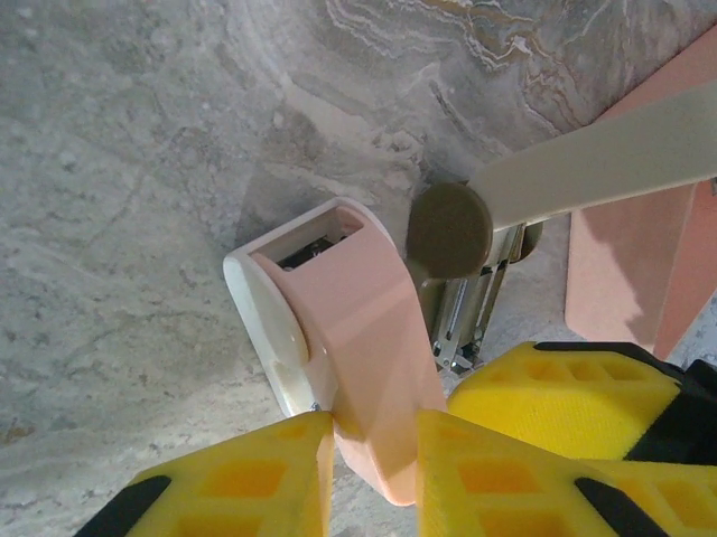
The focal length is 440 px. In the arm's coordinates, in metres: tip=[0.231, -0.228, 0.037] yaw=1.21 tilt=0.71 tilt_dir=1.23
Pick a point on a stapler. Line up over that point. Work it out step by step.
Stapler: pixel (359, 336)
Where the gripper would land: (370, 434)
Error right in the picture ≈ -0.005 m
Error up in the picture ≈ 0.028 m
Picture right, in the arm's axes = (cos(yaw), sin(yaw)) = (cos(1.21), sin(1.21)) = (0.353, 0.936)
Picture up, in the arm's axes = (-sin(yaw), cos(yaw)) = (-0.936, 0.353)
Move = error right · picture right + error up · picture up = -0.005 · (0.353, 0.936) + 0.028 · (-0.936, 0.353) = (-0.028, 0.005) m
Goal = tip + move = (0.231, -0.228) + (-0.028, 0.005) = (0.203, -0.223) m
Distance to move = √((-0.028)² + 0.005²) = 0.028 m
Lined up before the move (within 0.02 m)? 0.028 ≥ 0.02, so no
